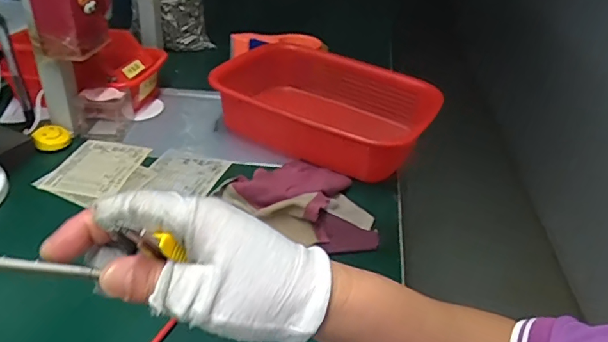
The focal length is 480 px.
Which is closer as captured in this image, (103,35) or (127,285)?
(127,285)

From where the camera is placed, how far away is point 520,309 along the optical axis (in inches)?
70.17

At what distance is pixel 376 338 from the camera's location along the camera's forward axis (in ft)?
0.878

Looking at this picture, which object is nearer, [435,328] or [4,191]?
[435,328]

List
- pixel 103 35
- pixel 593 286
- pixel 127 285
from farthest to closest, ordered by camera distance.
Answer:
pixel 593 286
pixel 103 35
pixel 127 285

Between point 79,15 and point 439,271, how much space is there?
5.309 feet

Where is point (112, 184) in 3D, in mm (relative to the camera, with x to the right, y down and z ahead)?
(-224, 15, 558)

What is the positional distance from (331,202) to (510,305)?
5.015ft

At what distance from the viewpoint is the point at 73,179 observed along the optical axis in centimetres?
55.6

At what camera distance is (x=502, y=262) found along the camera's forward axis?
1.676m

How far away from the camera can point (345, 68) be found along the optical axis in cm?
74.0

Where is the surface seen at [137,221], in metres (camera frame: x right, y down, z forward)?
(-0.079, 0.024, 0.225)

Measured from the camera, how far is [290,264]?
0.772ft

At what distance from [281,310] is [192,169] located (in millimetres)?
397

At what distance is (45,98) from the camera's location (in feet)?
2.043

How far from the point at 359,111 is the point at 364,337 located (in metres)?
0.515

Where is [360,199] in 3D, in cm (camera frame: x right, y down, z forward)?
(6.5, 3.3, 55.5)

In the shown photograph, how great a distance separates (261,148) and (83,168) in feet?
0.736

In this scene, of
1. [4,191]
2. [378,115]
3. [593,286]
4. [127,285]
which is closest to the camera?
[127,285]

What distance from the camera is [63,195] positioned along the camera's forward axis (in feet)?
1.755

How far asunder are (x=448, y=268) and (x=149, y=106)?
1.391 m

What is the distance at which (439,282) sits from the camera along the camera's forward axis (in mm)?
1878

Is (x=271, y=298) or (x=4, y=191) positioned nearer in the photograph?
(x=271, y=298)
